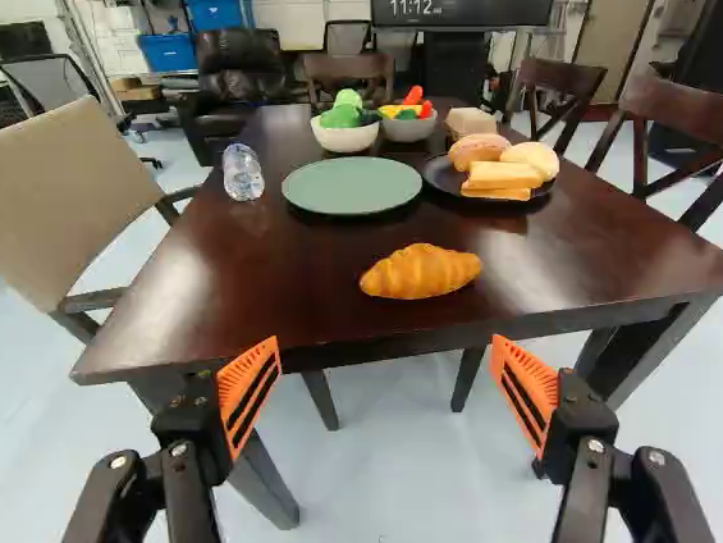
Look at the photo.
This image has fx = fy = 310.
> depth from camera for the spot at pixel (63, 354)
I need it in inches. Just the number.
47.7
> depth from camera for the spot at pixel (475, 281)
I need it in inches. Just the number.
14.3
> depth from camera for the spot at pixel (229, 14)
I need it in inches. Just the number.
109.5
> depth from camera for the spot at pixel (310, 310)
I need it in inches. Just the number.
13.3
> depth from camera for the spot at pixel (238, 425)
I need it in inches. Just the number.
5.5
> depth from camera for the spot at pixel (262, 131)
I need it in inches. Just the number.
35.4
